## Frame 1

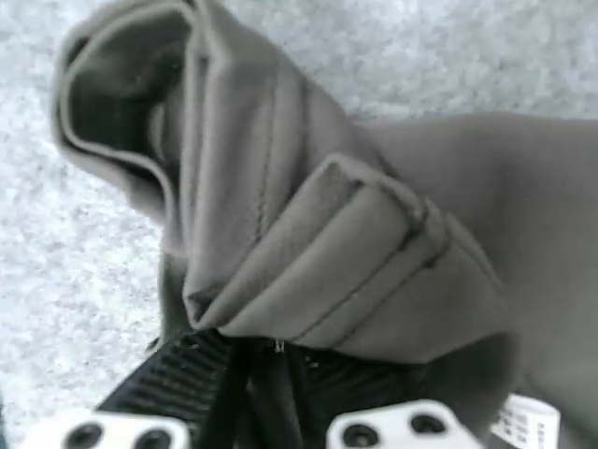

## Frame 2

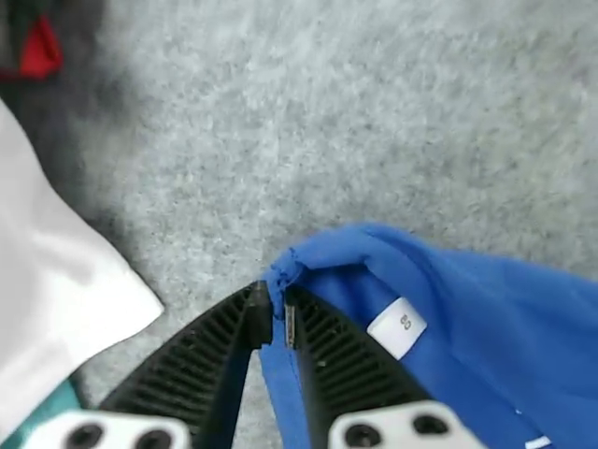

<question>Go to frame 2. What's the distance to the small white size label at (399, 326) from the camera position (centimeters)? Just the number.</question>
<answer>12.8</answer>
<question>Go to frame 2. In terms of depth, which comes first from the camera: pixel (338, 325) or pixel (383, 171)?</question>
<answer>pixel (338, 325)</answer>
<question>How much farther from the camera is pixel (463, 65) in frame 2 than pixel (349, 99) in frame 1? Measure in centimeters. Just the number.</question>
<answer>2.5</answer>
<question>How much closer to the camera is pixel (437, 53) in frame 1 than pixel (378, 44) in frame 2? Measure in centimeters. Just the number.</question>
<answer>2.8</answer>
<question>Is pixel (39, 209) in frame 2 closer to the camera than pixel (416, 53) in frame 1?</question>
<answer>No.</answer>
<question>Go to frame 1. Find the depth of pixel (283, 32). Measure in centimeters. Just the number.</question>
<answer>9.6</answer>
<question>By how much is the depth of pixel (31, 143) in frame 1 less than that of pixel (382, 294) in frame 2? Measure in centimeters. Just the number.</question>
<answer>2.1</answer>
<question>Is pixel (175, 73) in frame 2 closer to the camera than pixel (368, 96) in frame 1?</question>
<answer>No.</answer>
